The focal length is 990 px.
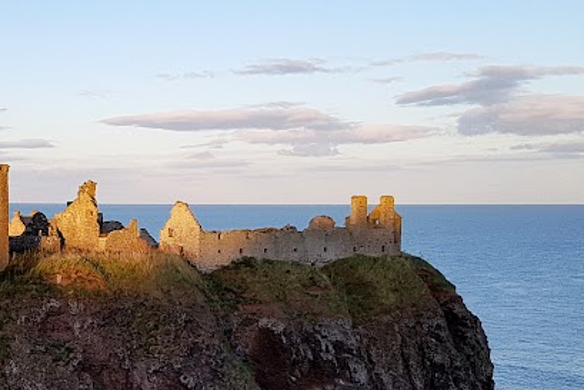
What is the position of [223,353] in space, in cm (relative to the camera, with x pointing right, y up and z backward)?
(-415, -976, -6047)

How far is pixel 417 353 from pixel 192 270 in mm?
18150

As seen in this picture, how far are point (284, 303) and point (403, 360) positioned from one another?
10.2 meters

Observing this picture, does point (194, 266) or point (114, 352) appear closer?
point (114, 352)

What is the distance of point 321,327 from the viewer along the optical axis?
68.0 metres

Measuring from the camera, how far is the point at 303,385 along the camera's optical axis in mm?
65287

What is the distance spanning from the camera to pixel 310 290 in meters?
70.4

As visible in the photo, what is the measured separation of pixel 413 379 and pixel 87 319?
26689mm

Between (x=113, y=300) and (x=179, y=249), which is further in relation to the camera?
(x=179, y=249)

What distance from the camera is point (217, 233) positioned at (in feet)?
237

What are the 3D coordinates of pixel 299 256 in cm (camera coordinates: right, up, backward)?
(52, -470, -7599)

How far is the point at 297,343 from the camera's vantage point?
217 feet

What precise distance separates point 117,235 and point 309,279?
15891 millimetres

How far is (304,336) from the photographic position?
219ft

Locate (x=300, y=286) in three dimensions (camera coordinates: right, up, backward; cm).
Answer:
(60, -649, -7051)

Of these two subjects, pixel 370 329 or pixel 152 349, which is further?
pixel 370 329

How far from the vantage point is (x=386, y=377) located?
2768 inches

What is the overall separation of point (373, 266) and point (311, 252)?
4.83 m

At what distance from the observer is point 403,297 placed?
7547 centimetres

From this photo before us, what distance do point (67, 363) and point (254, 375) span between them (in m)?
15.6

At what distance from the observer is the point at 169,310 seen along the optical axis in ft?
196
